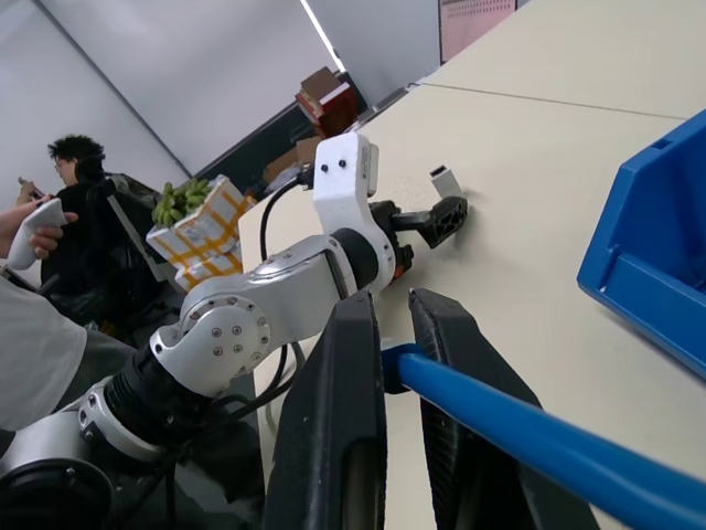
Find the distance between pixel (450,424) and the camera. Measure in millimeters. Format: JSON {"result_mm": 64}
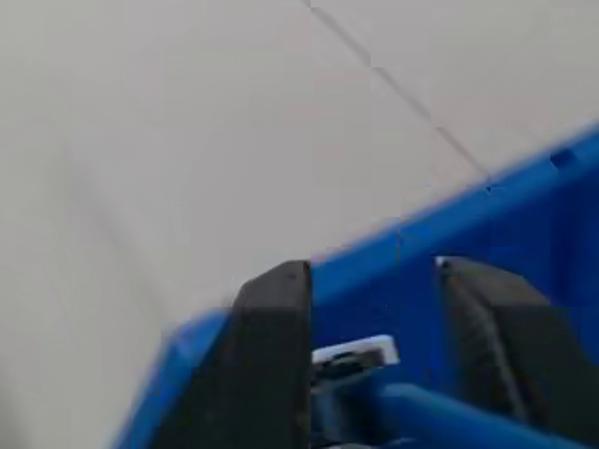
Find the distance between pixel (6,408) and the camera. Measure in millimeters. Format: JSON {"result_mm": 264}
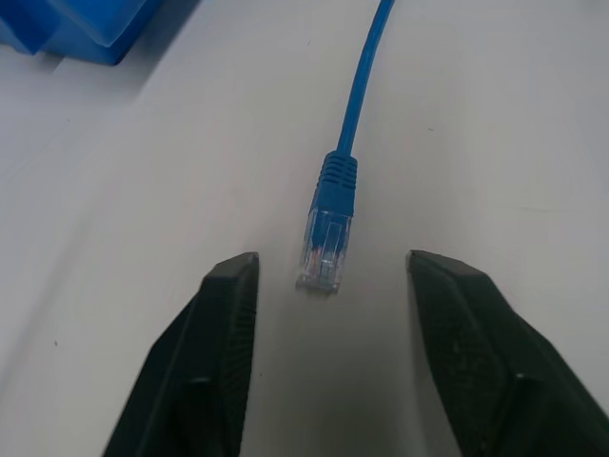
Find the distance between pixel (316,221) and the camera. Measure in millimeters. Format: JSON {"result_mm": 108}
